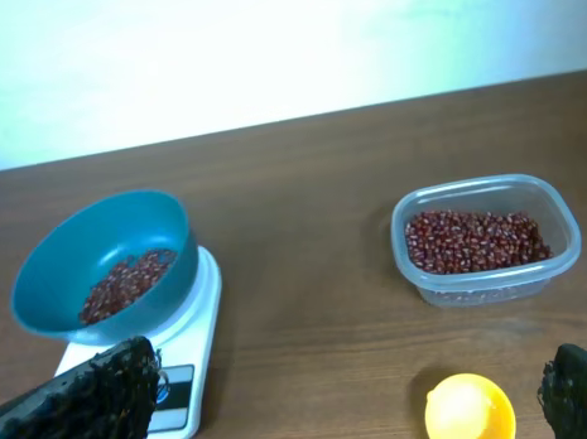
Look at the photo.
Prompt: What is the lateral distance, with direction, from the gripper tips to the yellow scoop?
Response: Close to 8.8 centimetres to the right.

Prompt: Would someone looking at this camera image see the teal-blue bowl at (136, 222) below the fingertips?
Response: No.

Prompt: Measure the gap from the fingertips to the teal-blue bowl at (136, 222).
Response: Around 44.2 centimetres, I'd say.

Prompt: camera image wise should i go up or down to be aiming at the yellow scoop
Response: Down, toward the yellow scoop.

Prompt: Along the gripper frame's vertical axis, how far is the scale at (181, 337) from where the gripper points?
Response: Move the gripper 21.1 centimetres down.

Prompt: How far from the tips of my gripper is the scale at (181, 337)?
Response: About 36.6 centimetres from the scale.

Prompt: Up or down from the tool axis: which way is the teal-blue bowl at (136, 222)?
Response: Shift down.

